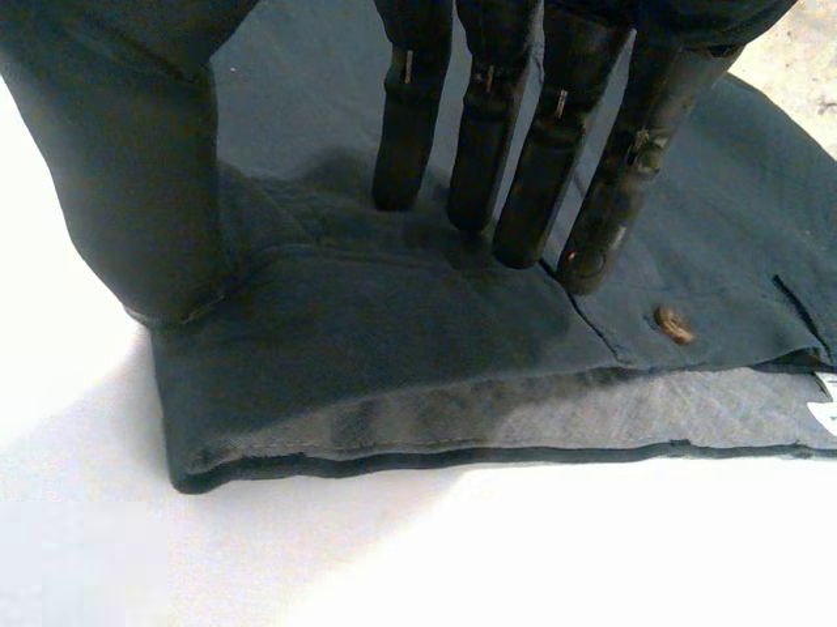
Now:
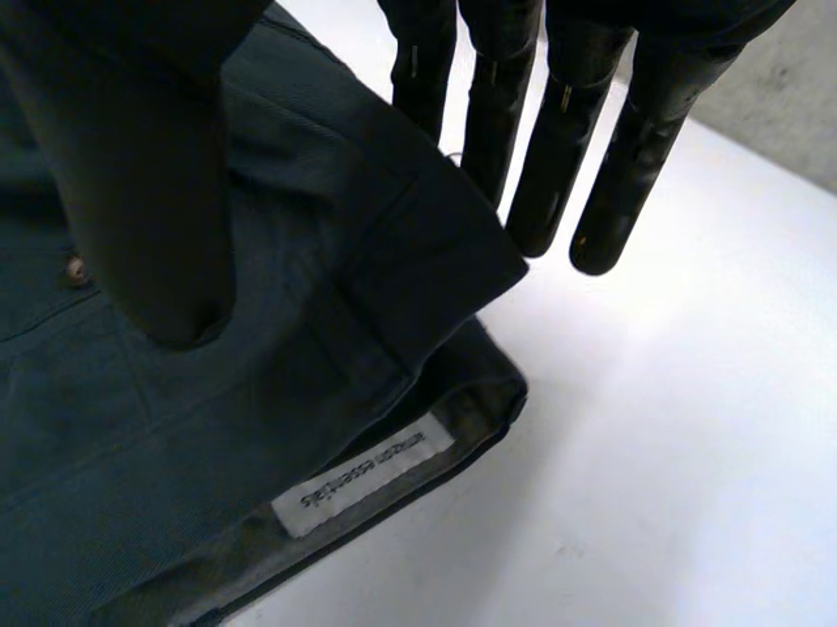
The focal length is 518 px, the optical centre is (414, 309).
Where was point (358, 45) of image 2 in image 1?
out of view
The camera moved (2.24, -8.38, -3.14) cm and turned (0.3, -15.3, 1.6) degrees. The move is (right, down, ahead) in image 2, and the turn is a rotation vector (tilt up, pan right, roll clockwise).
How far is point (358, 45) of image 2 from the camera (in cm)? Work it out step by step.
Same point in image 1: out of view, so can't triangulate
Depth: about 50.4 cm
